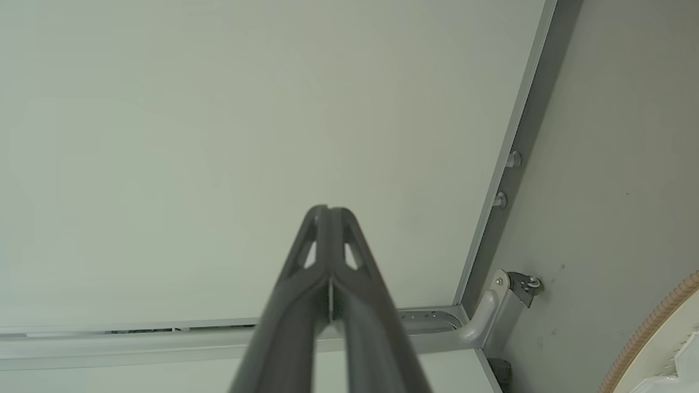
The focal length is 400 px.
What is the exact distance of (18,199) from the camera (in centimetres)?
64.4

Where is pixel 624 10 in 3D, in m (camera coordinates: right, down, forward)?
(0.397, -0.270, 0.579)

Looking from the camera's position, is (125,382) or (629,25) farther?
(125,382)

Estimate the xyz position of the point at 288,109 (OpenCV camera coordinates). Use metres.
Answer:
(-0.103, -0.148, 0.658)

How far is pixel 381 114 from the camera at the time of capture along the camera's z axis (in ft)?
2.265

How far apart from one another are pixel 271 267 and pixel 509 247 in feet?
1.708

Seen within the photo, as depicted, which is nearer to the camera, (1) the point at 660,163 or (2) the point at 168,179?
(1) the point at 660,163

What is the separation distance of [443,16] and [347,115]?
21.7cm

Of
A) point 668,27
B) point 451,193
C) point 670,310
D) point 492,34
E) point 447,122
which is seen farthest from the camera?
point 451,193

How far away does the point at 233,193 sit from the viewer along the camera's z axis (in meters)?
0.726

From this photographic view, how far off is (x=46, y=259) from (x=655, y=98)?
105.3 centimetres

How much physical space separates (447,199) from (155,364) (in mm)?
678

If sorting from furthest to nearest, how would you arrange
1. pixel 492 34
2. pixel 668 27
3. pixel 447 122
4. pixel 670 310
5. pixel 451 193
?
1. pixel 451 193
2. pixel 447 122
3. pixel 492 34
4. pixel 668 27
5. pixel 670 310

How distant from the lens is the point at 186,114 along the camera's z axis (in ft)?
2.053

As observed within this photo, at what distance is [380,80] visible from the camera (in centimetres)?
65.7

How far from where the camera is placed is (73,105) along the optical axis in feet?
1.894

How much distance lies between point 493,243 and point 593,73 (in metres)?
0.442

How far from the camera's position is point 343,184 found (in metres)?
0.757

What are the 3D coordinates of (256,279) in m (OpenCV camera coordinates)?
(-0.203, 0.183, 0.852)

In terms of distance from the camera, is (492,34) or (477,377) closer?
(492,34)

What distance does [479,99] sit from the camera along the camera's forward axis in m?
0.703

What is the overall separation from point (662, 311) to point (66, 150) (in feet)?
2.693

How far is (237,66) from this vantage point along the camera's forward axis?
60.4cm
